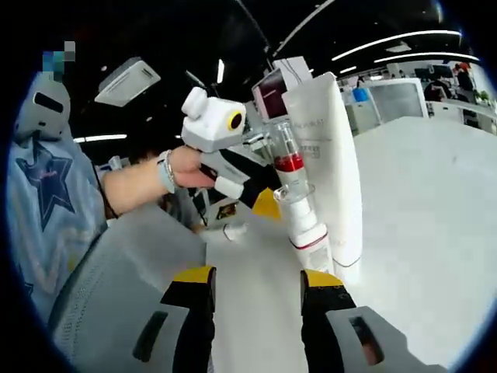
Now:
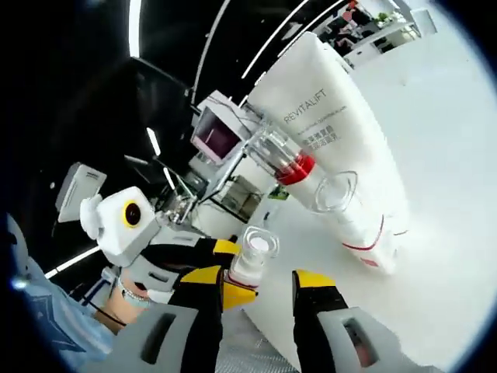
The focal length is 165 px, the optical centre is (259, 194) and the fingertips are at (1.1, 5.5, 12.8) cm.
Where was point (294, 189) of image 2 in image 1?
[283, 176]
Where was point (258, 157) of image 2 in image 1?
[269, 142]
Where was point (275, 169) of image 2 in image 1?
[276, 155]
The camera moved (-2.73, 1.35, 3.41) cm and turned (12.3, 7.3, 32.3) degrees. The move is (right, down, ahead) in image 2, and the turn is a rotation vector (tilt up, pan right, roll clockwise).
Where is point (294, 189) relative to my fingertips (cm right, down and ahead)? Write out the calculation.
Match in image 1: (283, 176)
Lens distortion: small
With the camera's turn undone = (283, 176) rotated by (-12.3, -7.3, -32.3) degrees = (259, 206)
Parallax in x = 259 - 294 = -35 px
Pixels from centre = 259 - 259 = 0 px
Depth = (focal length * move right - pixels from centre * move ahead) / parallax = (165 * (-2.73) - 0 * 3.41) / (-35) = (-450.45 - 0) / (-35) = -450.45 / (-35) = 12.9 cm
Right of the camera = (x - centre x) * depth / focal length = (294 - 259) * 12.9 / 165 = 2.7 cm
Down from the camera = (y - centre y) * depth / focal length = (189 - 194) * 12.9 / 165 = -0.4 cm
From the fingertips = (right, down, depth) - fingertips = (2.7, -0.4, 12.9) - (1.1, 5.5, 12.8) = (1.6, -5.9, 0.1) cm
Would the fingertips close on that exact spot? no
